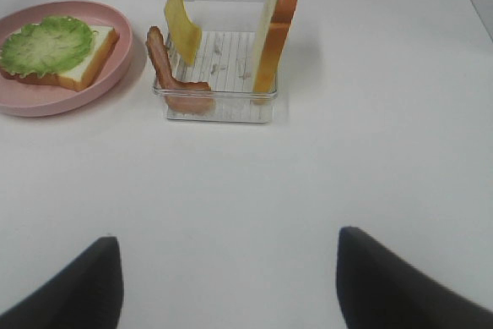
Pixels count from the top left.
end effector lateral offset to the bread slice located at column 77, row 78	Left: 16.2 centimetres
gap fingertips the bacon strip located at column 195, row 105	35.2 centimetres
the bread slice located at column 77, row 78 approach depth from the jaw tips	39.4 centimetres
